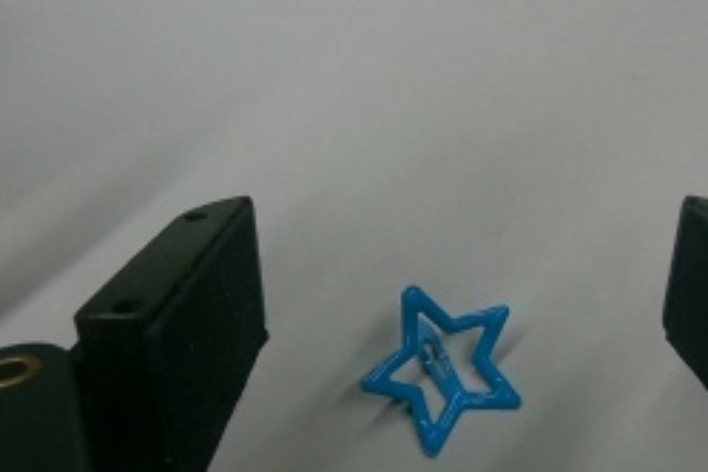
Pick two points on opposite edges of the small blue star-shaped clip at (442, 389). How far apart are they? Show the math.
Actual span ≈ 2.7 cm
Edges: (421, 436), (476, 314)
Apparent span = √((476 - 421)² + (436 - 314)²) = 134 px
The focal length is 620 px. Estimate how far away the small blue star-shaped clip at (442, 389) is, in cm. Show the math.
Depth = focal length × actual span / apparent span = 620 × 2.7 / 134 = 12.5 cm
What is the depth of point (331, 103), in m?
0.156
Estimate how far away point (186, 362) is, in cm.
7.7
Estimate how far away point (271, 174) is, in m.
0.146
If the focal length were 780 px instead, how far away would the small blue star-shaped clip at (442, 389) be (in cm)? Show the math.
Depth = focal length × actual span / apparent span = 780 × 2.7 / 134 = 15.7 cm
